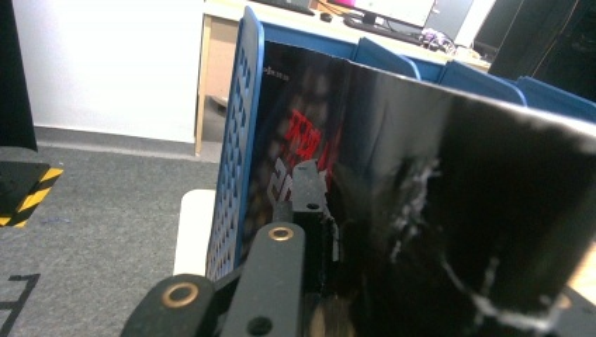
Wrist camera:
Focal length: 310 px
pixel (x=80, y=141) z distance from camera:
1.45 metres
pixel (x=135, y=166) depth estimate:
1.43 metres
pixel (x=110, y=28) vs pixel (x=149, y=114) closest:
Pixel (x=110, y=28)
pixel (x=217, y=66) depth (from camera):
1.45 metres
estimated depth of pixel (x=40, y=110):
1.34 metres
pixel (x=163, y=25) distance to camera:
1.27 metres
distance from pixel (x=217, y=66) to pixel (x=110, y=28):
0.44 metres
